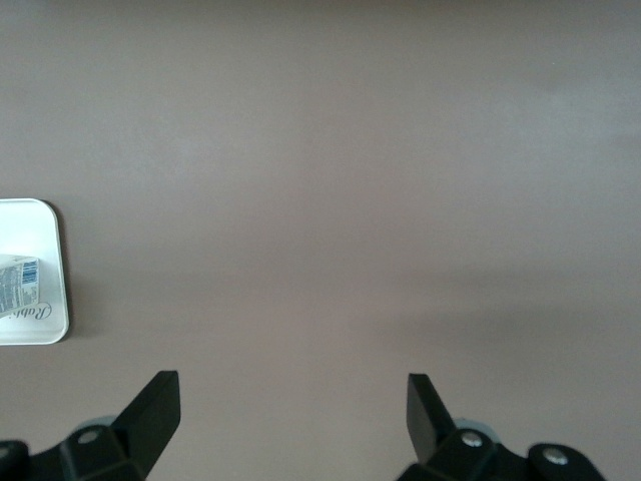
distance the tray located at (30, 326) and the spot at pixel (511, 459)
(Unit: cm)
Approximately 69.4 centimetres
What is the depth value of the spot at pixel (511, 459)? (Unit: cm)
Approximately 10.3 centimetres
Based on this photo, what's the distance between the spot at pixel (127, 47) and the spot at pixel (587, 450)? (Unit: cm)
Approximately 91.9 centimetres
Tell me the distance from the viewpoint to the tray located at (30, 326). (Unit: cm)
Approximately 58.4 centimetres
